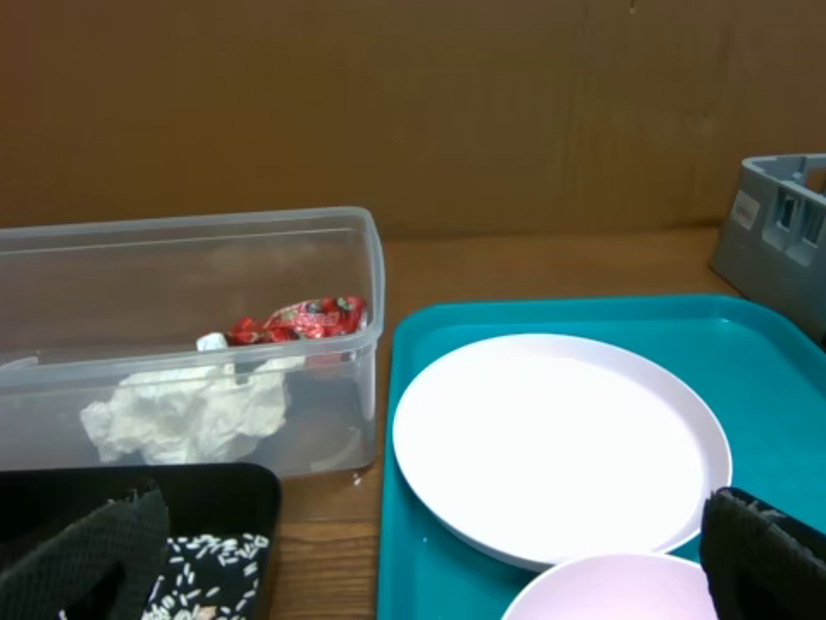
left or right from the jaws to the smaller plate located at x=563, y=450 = right
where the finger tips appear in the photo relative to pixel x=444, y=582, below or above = above
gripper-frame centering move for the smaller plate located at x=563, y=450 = right 3.0 in, then down 5.7 in
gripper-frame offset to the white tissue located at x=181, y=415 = left 5.0 in, then down 3.8 in, then forward 6.2 in
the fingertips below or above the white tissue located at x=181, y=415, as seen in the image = below
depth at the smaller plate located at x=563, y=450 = 13.0 in
